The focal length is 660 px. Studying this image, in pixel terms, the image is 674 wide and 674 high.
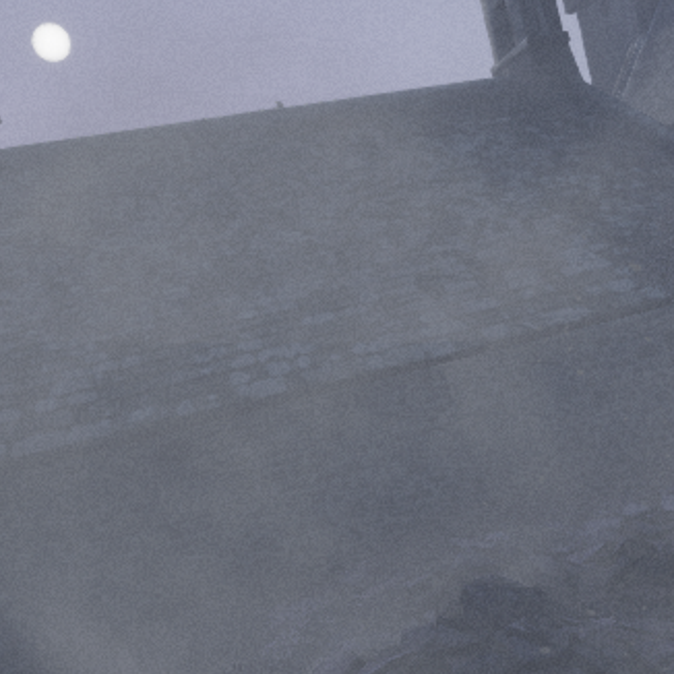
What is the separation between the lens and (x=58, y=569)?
8.76 m

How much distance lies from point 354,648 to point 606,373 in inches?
247

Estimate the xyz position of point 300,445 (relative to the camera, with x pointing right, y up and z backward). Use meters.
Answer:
(-0.54, -1.54, -9.66)

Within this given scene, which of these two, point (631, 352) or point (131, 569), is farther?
point (631, 352)

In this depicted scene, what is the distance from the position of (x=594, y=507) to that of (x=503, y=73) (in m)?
13.3

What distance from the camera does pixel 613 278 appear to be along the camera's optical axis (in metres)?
11.6

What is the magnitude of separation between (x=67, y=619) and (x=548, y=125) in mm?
14169

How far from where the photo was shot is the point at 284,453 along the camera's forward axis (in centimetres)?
959

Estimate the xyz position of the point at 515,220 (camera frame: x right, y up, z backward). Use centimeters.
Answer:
(343, 229, -1279)

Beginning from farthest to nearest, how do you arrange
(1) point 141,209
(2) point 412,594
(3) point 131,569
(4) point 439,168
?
(4) point 439,168 > (1) point 141,209 > (3) point 131,569 > (2) point 412,594

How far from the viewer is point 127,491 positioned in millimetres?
9009

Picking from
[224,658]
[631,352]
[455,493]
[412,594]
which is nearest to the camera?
[224,658]

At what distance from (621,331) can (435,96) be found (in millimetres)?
8807

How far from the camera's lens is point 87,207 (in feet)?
42.5

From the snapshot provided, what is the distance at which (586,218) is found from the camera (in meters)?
12.9

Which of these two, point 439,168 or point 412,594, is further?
point 439,168

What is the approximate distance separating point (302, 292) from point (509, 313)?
3.39m

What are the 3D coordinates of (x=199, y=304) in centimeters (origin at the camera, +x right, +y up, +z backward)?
(-227, 55, -1076)

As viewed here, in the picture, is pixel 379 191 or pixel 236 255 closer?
pixel 236 255

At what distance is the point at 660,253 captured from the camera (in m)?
11.5

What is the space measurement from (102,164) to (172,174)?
1.78 m

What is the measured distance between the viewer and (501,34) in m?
18.4

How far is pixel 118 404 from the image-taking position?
9.21 metres
